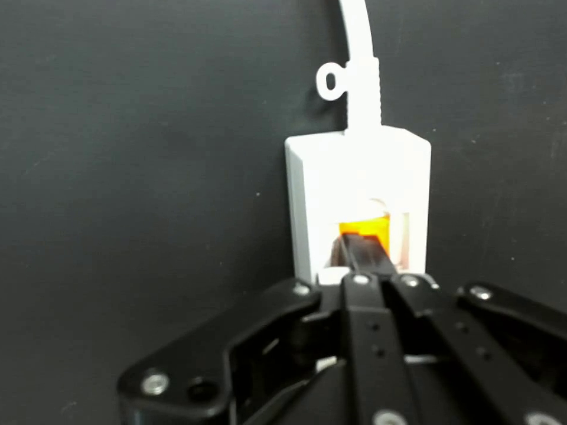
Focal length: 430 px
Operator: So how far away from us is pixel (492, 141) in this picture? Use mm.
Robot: approximately 208mm
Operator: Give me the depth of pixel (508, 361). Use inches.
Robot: approximately 3in
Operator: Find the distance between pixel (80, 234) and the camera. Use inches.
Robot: approximately 7in
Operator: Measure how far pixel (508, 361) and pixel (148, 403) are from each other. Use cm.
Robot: approximately 7cm
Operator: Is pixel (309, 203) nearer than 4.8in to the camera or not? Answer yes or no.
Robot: no
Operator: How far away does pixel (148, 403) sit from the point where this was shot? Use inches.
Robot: approximately 3in
